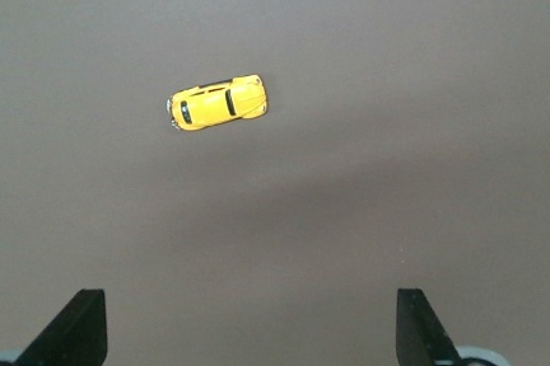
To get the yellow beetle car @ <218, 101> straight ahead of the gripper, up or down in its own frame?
up
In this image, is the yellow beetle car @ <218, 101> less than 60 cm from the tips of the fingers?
yes
